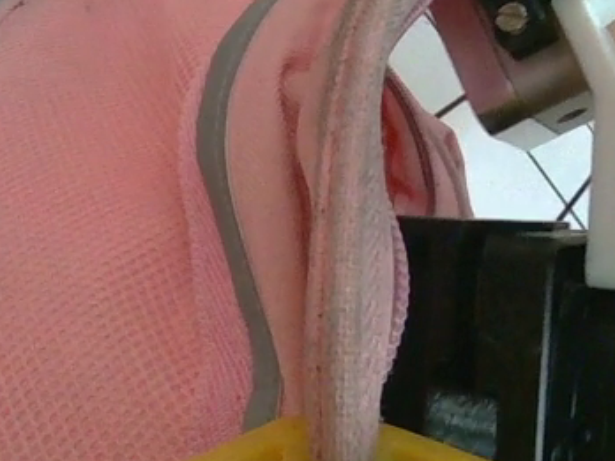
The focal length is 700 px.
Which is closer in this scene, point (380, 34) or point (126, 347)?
point (380, 34)

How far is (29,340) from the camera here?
15.4 centimetres

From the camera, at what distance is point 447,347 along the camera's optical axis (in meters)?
0.113

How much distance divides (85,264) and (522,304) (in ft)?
0.331

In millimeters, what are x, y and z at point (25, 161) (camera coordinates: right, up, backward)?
(-72, 18, -179)

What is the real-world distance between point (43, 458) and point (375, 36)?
0.354 ft

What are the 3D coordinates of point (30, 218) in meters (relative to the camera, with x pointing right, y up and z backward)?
(-0.067, 0.003, -0.169)

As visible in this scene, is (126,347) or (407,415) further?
(126,347)

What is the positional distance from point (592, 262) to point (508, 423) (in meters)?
0.036

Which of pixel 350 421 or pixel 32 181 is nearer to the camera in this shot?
pixel 350 421

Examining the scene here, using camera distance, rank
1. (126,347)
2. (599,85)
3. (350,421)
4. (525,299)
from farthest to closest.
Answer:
1. (126,347)
2. (599,85)
3. (525,299)
4. (350,421)

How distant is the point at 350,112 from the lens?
88 mm

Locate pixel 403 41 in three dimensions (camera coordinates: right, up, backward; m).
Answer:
(0.060, 0.118, -0.433)

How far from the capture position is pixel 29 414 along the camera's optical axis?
14.7 centimetres

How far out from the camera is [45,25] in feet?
0.684

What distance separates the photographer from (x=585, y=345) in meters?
0.118

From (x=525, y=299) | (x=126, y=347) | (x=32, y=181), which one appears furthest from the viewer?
(x=32, y=181)

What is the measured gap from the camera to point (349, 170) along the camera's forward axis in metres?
0.085

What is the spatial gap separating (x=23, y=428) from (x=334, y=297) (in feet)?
0.317

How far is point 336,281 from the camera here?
0.261ft

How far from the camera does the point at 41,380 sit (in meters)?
0.150

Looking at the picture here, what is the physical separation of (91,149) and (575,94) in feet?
0.389

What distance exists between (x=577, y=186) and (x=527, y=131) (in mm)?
367
